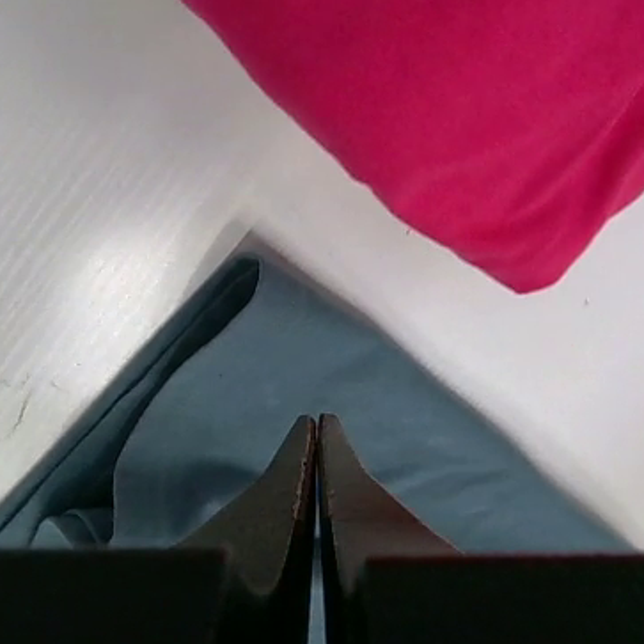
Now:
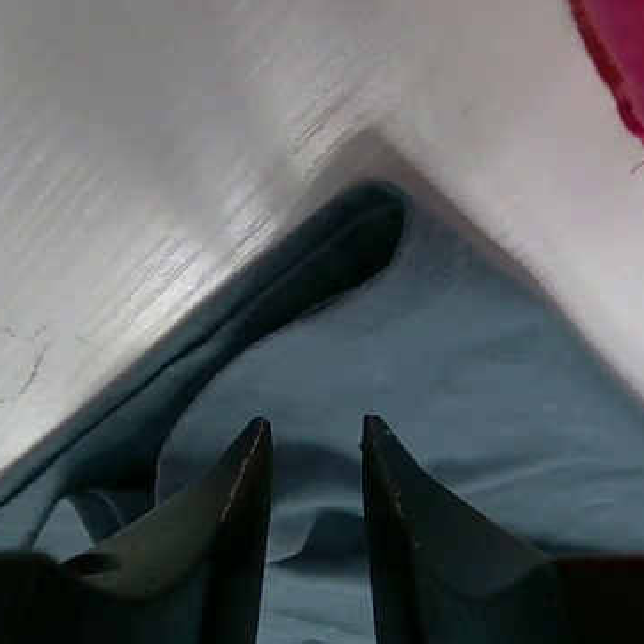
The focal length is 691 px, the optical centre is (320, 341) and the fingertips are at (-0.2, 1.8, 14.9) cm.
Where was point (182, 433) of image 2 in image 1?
[130, 452]
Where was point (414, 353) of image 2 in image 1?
[292, 377]
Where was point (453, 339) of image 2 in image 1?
[317, 363]
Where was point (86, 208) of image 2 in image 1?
[57, 285]
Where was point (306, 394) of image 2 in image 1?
[219, 417]
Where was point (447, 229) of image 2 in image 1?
[296, 282]
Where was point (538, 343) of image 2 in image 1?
[380, 364]
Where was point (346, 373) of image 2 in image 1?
[246, 397]
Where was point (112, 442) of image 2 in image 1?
[80, 468]
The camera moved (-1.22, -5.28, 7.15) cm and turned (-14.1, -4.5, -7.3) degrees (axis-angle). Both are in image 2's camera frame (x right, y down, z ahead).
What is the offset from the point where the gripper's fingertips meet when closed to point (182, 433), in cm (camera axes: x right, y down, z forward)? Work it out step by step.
Match in image 1: (130, 452)
Lens distortion: small
Without the rotation = (130, 452) rotated by (14.1, 4.5, 7.3) degrees = (187, 260)
Shift in y = 260 - 433 = -173 px
Pixels from centre = 260 - 341 = -81 px
Depth = (focal length * move down - pixels from centre * move ahead) / shift = (691 * (-5.28) - (-81) * 7.15) / (-173) = (-3648.48 - (-579.15)) / (-173) = -3069.33 / (-173) = 17.7 cm
Right of the camera = (x - centre x) * depth / focal length = (182 - 320) * 17.7 / 691 = -3.5 cm
Down from the camera = (y - centre y) * depth / focal length = (433 - 341) * 17.7 / 691 = 2.4 cm
From the fingertips = (right, down, depth) - fingertips = (-3.5, 2.4, 17.7) - (-0.2, 1.8, 14.9) = (-3.3, 0.6, 2.8) cm
Would the fingertips close on that exact spot? no
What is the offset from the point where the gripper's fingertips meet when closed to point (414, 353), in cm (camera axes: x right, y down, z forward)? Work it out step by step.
Match in image 1: (292, 377)
Lens distortion: small
Without the rotation = (292, 377) rotated by (14.1, 4.5, 7.3) degrees = (353, 205)
Shift in y = 205 - 353 = -148 px
Pixels from centre = 205 - 341 = -136 px
Depth = (focal length * move down - pixels from centre * move ahead) / shift = (691 * (-5.28) - (-136) * 7.15) / (-148) = (-3648.48 - (-972.4)) / (-148) = -2676.08 / (-148) = 18.1 cm
Right of the camera = (x - centre x) * depth / focal length = (414 - 320) * 18.1 / 691 = 2.5 cm
Down from the camera = (y - centre y) * depth / focal length = (353 - 341) * 18.1 / 691 = 0.3 cm
From the fingertips = (right, down, depth) - fingertips = (2.5, 0.3, 18.1) - (-0.2, 1.8, 14.9) = (2.7, -1.5, 3.2) cm
Would the fingertips close on that exact spot? no
